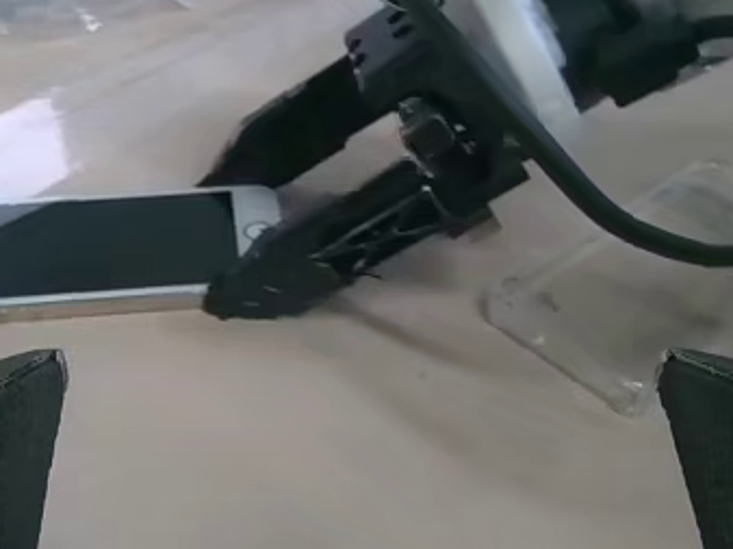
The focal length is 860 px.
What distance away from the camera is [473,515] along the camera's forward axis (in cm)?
20.2

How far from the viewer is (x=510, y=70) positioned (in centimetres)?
21.8

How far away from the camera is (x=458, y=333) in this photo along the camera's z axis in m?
0.252

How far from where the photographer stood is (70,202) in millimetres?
281

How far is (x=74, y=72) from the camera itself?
35.8 centimetres

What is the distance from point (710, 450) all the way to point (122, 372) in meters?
0.173

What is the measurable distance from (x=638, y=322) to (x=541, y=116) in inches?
2.99

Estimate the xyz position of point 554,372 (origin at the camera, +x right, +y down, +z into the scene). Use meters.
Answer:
(0.052, 0.028, 0.243)

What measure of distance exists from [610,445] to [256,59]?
23.0 cm

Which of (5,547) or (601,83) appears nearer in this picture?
(5,547)

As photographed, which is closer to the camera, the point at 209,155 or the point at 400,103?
the point at 400,103

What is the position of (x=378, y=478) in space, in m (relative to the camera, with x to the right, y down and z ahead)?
(0.003, 0.050, 0.209)

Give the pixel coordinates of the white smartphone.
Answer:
[96, 250]

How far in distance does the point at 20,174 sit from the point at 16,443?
241mm

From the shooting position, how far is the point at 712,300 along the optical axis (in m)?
0.271

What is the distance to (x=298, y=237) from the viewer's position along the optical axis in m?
0.239

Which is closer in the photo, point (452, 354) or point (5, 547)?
point (5, 547)

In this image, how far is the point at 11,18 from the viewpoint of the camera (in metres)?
0.386
